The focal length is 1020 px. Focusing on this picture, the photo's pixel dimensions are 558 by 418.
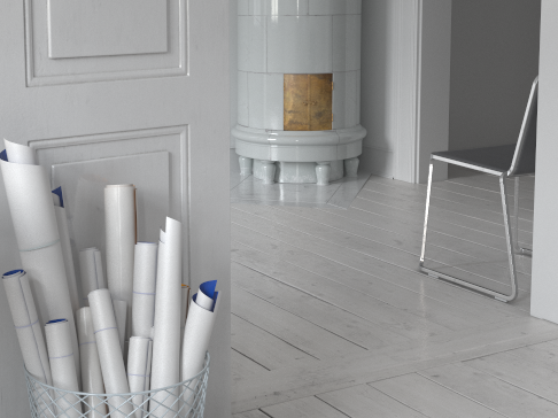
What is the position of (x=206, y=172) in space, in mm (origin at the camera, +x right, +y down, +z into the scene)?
(-172, -85, 2400)

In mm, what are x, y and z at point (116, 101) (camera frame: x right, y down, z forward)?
(-355, -234, 2197)

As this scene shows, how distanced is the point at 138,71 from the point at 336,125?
351 centimetres

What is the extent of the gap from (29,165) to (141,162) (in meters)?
0.37

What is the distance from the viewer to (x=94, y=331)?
205 centimetres

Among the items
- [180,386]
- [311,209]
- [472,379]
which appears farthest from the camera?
[311,209]

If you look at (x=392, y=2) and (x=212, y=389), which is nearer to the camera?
(x=212, y=389)

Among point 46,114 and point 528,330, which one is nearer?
point 46,114

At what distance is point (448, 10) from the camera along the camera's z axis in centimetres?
572

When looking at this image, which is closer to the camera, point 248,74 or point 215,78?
point 215,78

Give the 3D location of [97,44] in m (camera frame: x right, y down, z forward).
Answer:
(-0.39, -0.35, 2.14)

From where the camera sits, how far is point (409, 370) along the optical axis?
118 inches

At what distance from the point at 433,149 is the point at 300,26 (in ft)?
3.44

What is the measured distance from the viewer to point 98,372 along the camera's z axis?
6.70 ft

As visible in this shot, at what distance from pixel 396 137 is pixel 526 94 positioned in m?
1.83

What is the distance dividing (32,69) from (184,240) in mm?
572

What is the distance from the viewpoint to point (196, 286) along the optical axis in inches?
96.0

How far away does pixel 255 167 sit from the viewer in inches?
233

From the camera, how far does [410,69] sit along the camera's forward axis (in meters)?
5.71

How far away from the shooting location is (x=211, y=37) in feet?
7.70

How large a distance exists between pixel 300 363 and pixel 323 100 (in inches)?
110

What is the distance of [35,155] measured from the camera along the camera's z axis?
6.49 ft

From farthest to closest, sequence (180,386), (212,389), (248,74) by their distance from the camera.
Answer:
1. (248,74)
2. (212,389)
3. (180,386)
